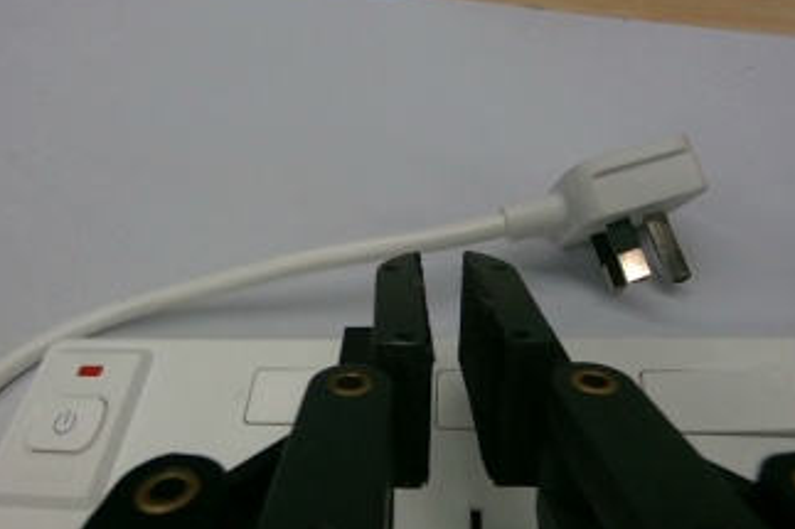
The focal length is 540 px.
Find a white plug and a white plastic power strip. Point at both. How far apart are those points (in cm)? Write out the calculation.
White plug: at (619, 193), depth ≈ 13.7 cm
White plastic power strip: at (129, 402), depth ≈ 12.8 cm
Difference across the image ≈ 13.2 cm
Depth difference = 13.7 - 12.8 = 0.9 cm
Total distance = sqrt(difference across the image^2 + depth difference^2) = sqrt(13.2^2 + 0.9^2) = 13.2 cm
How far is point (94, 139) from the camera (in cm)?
24.1
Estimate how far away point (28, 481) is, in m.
0.119
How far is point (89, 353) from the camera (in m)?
0.138
